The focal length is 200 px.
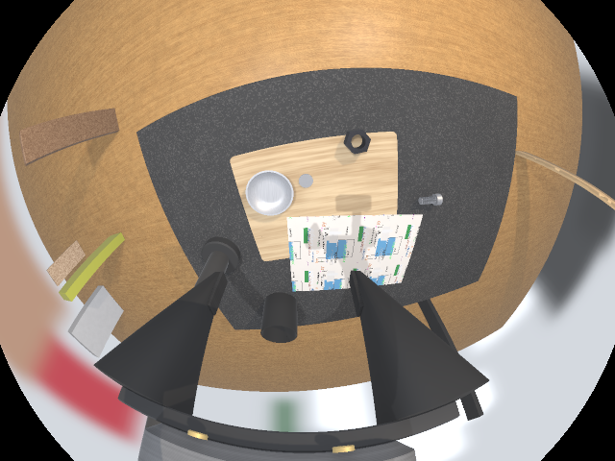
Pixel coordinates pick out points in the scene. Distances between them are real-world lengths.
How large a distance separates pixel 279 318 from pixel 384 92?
0.504 m

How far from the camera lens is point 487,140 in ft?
1.014

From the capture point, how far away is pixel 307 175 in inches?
13.79

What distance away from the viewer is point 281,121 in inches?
11.88

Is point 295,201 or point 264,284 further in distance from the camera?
point 264,284

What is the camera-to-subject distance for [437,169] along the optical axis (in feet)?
1.150

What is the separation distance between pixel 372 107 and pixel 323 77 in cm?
9.7

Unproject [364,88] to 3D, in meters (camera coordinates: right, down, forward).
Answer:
(0.096, -0.237, 0.275)

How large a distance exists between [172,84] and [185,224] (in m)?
1.088

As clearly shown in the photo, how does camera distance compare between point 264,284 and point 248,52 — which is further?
point 248,52

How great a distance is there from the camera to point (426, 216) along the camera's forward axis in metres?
0.407

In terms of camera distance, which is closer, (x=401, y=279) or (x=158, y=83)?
(x=401, y=279)

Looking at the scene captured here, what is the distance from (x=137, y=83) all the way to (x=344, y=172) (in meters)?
1.487

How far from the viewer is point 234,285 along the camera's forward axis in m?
0.487

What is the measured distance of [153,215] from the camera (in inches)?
48.57

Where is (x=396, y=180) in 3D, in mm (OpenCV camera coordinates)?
(172, -98, 362)

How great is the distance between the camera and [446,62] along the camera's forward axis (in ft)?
2.518
